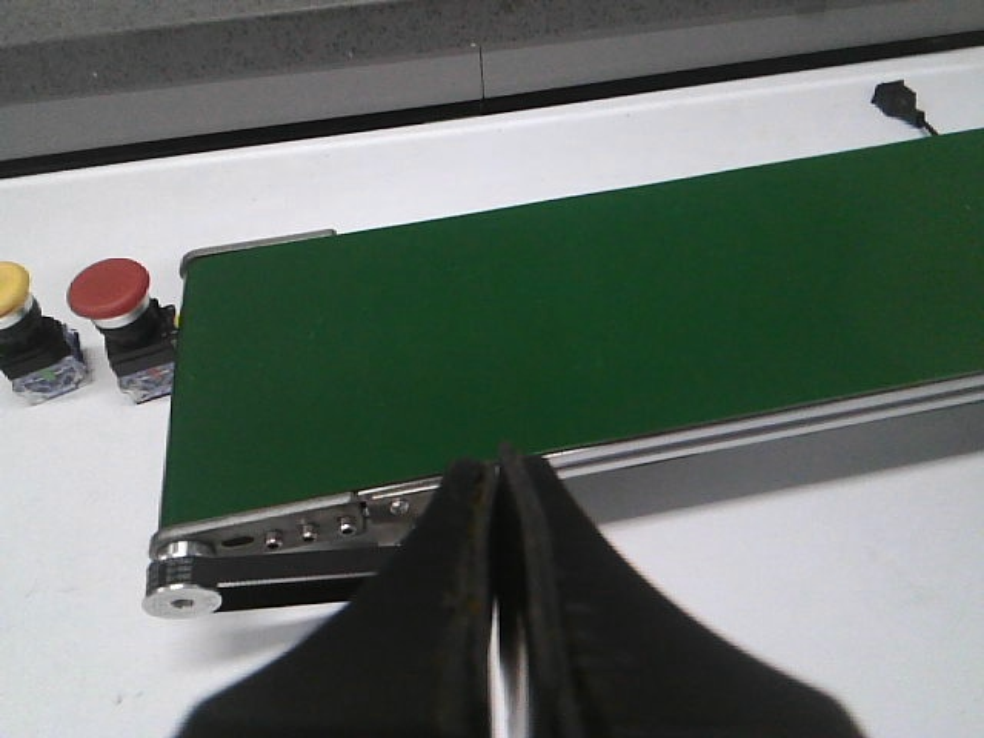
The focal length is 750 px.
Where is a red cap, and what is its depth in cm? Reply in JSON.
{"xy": [108, 291], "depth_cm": 36.8}
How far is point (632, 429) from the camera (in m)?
0.310
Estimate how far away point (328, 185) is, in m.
0.526
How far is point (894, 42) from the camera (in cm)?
59.0
